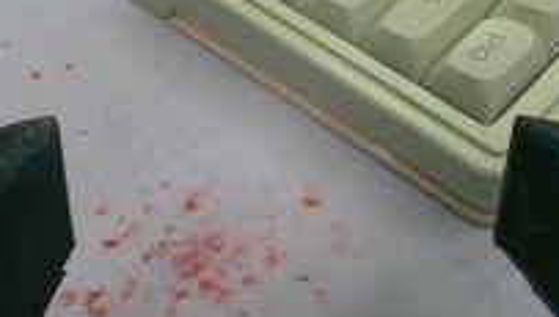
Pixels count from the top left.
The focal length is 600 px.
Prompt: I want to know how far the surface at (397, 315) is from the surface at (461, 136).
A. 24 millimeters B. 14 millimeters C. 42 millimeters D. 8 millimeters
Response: C. 42 millimeters

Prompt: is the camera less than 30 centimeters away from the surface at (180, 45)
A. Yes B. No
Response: A. Yes

